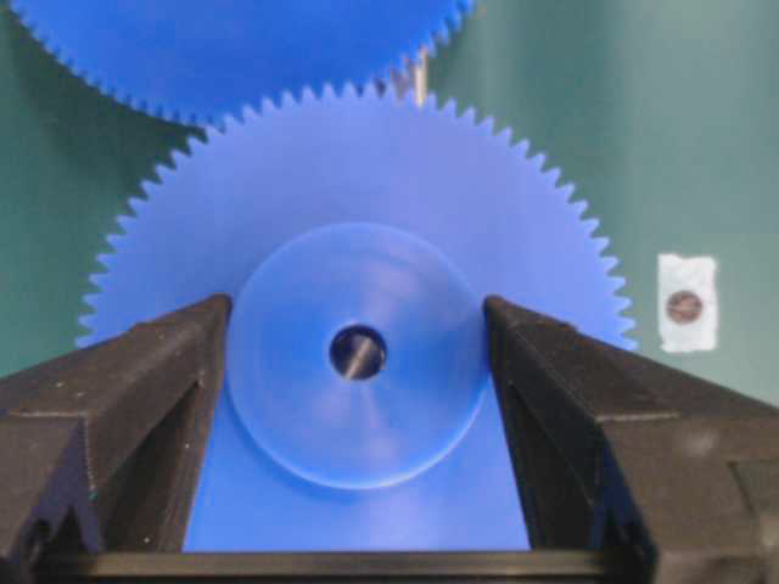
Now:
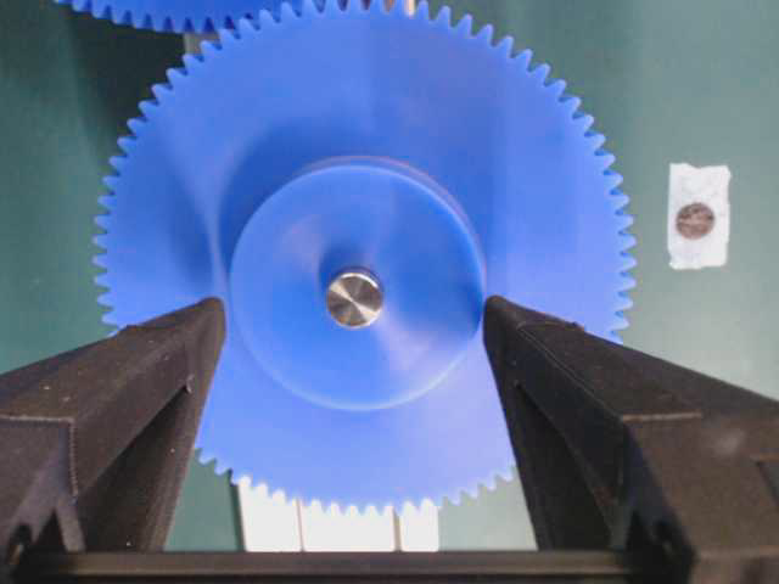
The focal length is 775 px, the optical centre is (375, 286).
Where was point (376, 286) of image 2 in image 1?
moved
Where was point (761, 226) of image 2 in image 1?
[747, 315]
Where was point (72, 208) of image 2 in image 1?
[90, 277]
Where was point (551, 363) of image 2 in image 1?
on the gripper
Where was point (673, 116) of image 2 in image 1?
[661, 208]
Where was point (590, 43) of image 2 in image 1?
[583, 140]
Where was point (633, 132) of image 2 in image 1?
[624, 222]
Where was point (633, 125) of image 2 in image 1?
[623, 216]
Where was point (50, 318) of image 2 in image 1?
hidden
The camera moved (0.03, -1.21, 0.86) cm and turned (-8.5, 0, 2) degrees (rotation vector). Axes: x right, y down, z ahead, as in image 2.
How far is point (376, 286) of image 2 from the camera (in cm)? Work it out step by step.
Match in image 1: it moved, so can't triangulate
Depth ~ 15.6 cm
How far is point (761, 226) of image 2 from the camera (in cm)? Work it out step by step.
Match in image 1: (747, 315)
Lens distortion: small
Corrected for the turn = (747, 315) rotated by (8.5, 0, -2) degrees = (748, 187)
Disparity in y = 187 - 226 = -39 px
Pixels from centre = 187 - 286 = -99 px
Depth = (focal length * move down - pixels from centre * move ahead) / disparity = (775 * (-1.21) - (-99) * 0.86) / (-39) = (-937.75 - (-85.14)) / (-39) = -852.61 / (-39) = 21.9 cm
